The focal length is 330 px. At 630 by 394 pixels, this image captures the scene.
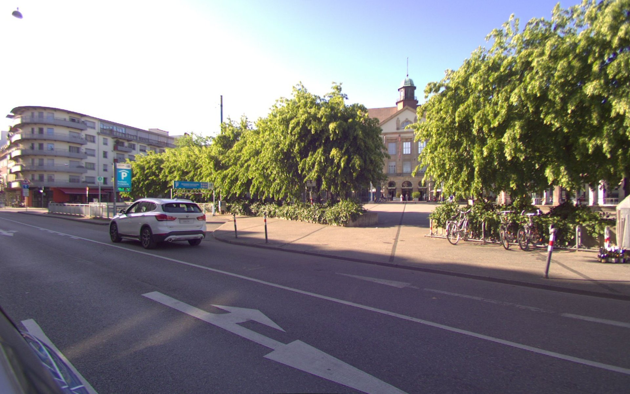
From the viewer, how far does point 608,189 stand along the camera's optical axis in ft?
29.3

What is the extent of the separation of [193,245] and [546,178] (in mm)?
10781

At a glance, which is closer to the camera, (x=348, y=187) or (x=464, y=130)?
(x=464, y=130)

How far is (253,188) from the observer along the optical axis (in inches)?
932

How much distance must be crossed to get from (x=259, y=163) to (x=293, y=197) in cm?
404

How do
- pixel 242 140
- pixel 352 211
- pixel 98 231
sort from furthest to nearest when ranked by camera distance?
pixel 242 140
pixel 98 231
pixel 352 211

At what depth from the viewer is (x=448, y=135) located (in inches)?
454

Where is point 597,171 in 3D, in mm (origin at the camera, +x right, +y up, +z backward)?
(9385, 768, -10711)

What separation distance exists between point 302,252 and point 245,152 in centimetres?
1514

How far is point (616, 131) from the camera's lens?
8368 millimetres

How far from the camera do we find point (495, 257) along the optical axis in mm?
8922

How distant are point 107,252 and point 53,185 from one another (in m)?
64.5

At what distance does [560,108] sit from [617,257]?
12.9ft

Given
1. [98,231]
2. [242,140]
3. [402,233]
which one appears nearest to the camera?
[402,233]

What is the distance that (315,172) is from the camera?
1712 centimetres

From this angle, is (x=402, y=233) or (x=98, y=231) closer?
(x=402, y=233)

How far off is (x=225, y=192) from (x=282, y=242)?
16.9 metres

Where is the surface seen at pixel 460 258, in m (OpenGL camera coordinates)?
(4.10, -1.67, -8.92)

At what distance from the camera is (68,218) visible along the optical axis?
2978 centimetres

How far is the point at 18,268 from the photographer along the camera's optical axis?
25.8 feet

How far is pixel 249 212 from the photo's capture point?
86.4 ft

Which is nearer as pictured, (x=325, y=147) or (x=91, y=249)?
(x=91, y=249)

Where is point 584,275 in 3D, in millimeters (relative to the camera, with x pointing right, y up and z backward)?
(5748, -1623, -6865)
